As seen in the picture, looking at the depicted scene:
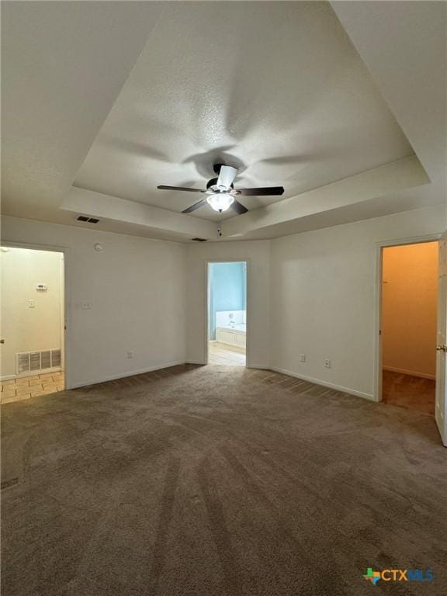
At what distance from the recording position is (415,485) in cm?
196

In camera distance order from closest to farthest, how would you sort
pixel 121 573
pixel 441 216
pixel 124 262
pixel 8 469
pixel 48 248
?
pixel 121 573
pixel 8 469
pixel 441 216
pixel 48 248
pixel 124 262

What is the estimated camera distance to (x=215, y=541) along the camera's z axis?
4.91ft

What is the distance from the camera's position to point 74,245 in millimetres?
3939

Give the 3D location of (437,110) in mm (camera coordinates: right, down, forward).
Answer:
(1207, -1058, 1462)

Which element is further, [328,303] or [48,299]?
[48,299]

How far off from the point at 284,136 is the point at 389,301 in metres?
4.19

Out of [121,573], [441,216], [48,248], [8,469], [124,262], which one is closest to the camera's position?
[121,573]

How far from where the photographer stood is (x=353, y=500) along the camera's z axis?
1812 millimetres

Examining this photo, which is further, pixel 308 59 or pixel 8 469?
pixel 8 469

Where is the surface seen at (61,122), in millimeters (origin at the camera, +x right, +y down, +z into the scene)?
(-994, -1079, 1590)

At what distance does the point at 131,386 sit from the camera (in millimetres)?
4039

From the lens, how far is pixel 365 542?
1499 mm

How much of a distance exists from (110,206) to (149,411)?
2.71 meters

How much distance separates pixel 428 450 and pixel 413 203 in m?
2.55

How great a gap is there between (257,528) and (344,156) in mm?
3023

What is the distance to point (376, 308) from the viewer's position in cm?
346

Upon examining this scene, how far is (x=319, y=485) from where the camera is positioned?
195cm

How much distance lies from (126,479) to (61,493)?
0.44m

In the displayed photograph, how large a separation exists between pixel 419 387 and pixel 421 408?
37.7 inches

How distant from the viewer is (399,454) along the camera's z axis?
234cm

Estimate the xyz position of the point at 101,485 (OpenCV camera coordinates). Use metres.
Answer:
(-0.92, 1.41, 1.94)

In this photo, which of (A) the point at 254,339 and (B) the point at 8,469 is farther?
(A) the point at 254,339
